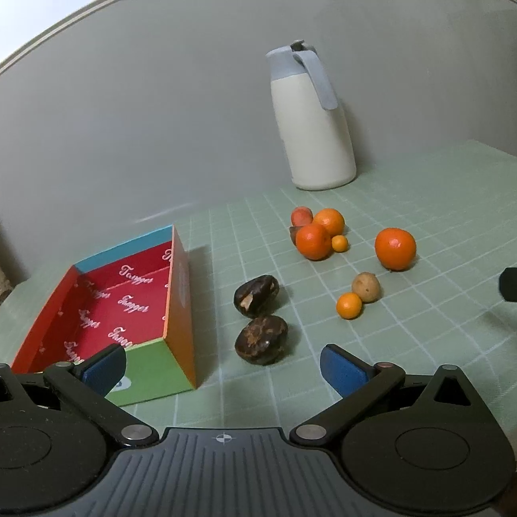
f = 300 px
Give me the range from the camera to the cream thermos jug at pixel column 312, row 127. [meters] About 0.430 m
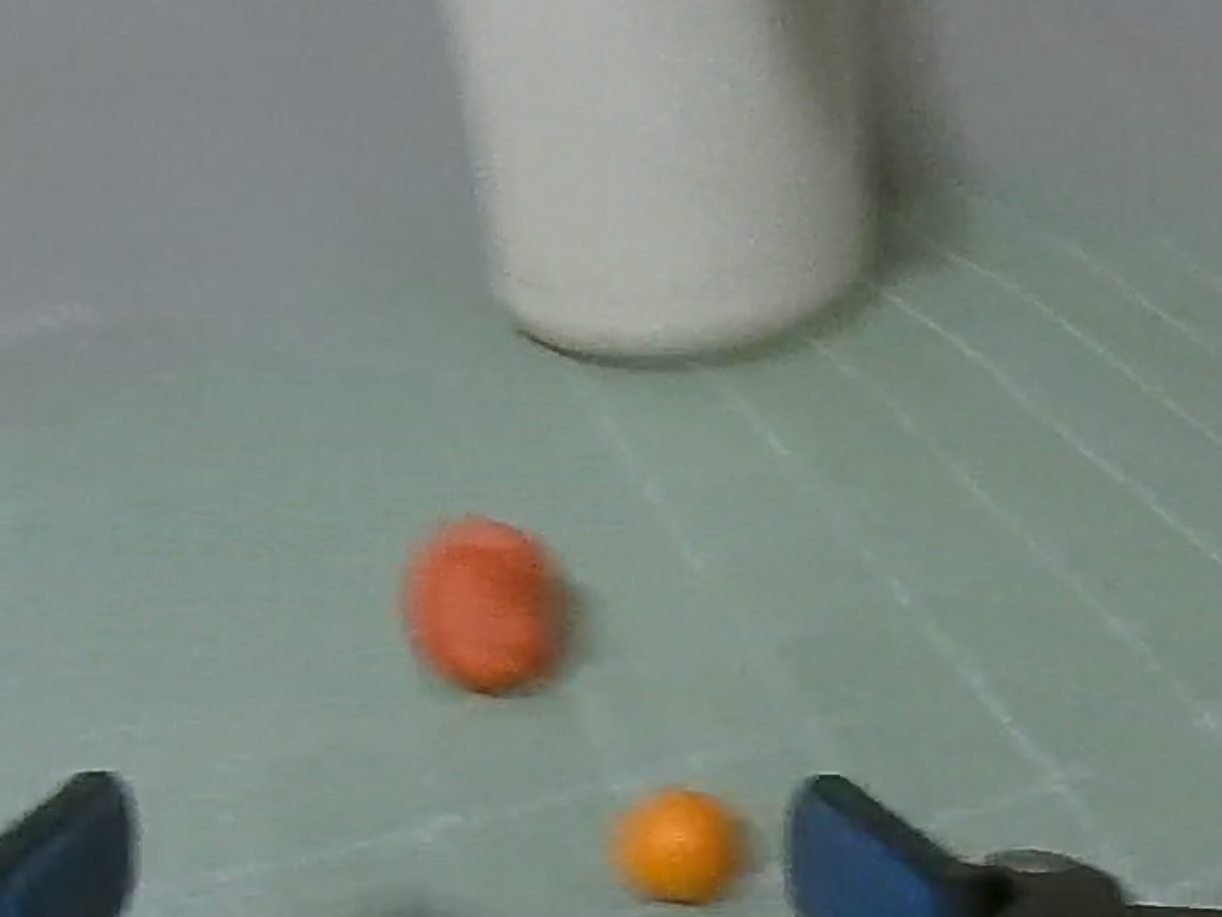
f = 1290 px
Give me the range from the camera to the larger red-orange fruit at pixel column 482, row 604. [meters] About 0.257 m
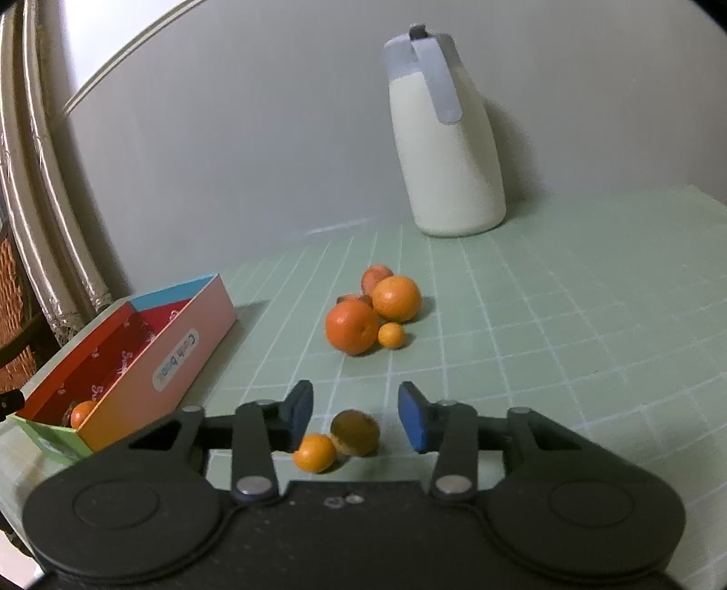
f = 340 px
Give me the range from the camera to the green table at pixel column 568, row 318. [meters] About 0.212 m
